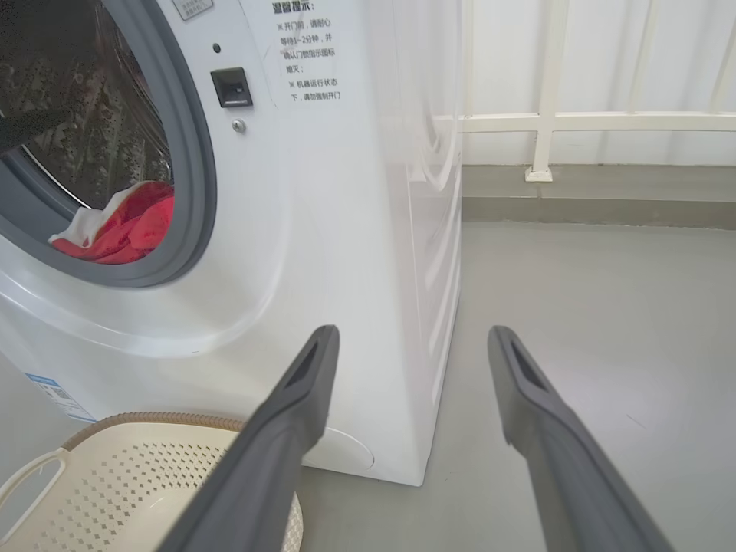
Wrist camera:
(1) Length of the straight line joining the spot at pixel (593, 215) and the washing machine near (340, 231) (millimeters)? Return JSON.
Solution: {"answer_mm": 965}
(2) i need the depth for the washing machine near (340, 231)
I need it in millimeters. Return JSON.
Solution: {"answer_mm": 266}
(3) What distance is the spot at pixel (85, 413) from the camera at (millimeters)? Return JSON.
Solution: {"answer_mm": 603}
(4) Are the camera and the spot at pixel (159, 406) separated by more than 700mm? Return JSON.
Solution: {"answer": false}
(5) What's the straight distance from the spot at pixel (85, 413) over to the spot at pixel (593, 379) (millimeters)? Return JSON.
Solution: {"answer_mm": 821}
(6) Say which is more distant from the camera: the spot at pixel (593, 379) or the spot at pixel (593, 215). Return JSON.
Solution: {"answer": "spot at pixel (593, 215)"}
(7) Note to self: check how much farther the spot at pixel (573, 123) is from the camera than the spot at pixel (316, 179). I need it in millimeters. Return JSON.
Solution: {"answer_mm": 779}
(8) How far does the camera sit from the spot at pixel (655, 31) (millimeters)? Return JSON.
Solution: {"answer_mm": 908}
